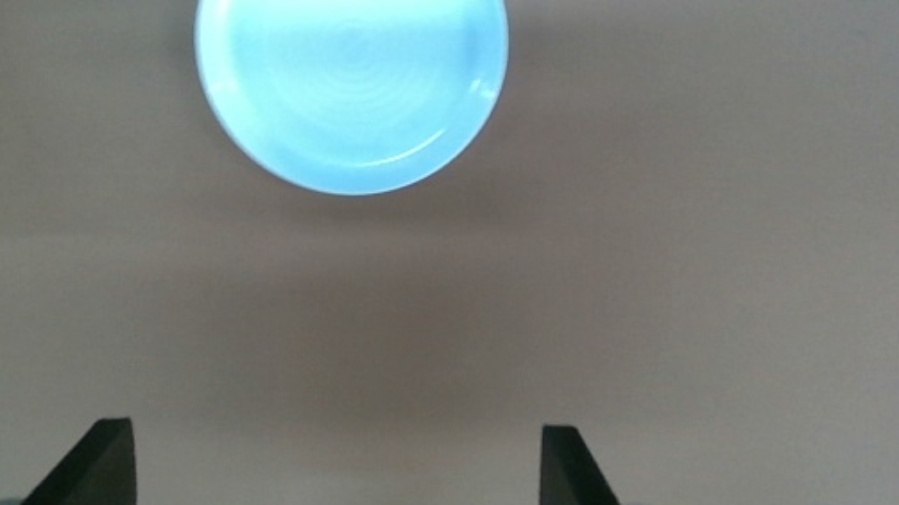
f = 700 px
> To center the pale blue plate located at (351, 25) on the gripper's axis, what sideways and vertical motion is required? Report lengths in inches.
left 0.4 in, then up 5.1 in
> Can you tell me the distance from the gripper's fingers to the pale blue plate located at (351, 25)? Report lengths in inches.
roughly 12.3 in
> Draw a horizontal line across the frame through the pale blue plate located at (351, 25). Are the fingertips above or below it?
below
